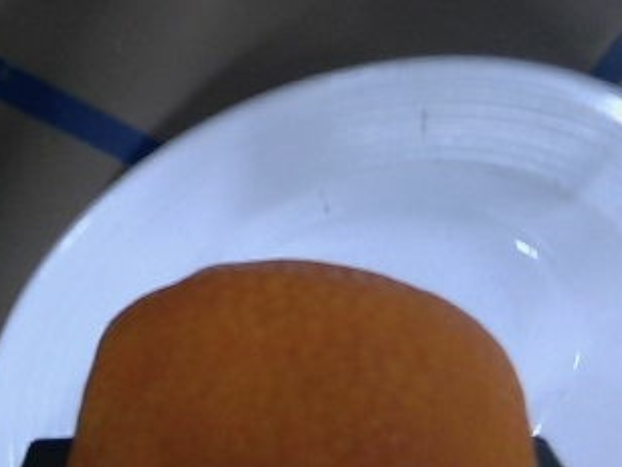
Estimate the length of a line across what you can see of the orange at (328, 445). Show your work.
Actual span ≈ 7.0 cm
Edge pixels: (73, 445), (530, 445)
Span in pixels = 530 - 73 = 457 px
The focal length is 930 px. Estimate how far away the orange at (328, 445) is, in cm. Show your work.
Distance from the camera = focal length · actual span / span in pixels = 930 · 7.0 / 457 = 14.2 cm
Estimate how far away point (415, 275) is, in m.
0.261
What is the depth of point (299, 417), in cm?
13.5
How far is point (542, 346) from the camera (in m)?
0.276
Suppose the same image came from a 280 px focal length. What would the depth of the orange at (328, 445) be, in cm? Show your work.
Distance from the camera = focal length · actual span / span in pixels = 280 · 7.0 / 457 = 4.3 cm
